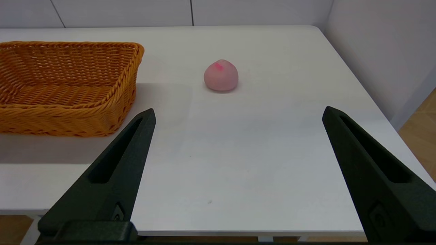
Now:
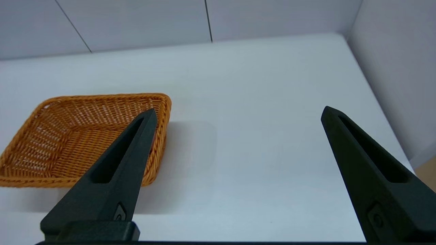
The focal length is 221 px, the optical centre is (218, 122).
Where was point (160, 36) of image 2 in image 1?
[141, 16]
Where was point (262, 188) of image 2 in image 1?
[236, 139]
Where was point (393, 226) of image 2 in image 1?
on the gripper
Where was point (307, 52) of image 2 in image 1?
[285, 37]
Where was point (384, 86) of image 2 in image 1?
[359, 62]
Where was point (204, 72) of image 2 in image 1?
[183, 47]
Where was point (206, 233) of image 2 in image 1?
[167, 181]
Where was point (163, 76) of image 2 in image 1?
hidden
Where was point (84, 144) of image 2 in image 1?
[37, 97]
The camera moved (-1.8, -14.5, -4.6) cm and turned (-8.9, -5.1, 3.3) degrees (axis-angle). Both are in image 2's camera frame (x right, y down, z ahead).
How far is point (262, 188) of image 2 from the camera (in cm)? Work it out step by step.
Match in image 1: (236, 139)
Lens distortion: small
With the camera's turn undone = (236, 139) rotated by (8.9, 5.1, -3.3) degrees = (256, 103)
Parallax in y = 103 - 188 = -85 px
Pixels from centre = 103 - 122 = -19 px
Depth = (focal length · move down - pixels from centre · move ahead) / parallax = (221 · (-14.5) - (-19) · (-4.6)) / (-85) = (-3204.5 - 87.4) / (-85) = -3291.9 / (-85) = 38.7 cm
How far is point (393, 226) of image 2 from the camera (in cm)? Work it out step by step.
Match in image 1: it moves with the camera, so can't triangulate
Depth by eye ≈ 7.1 cm
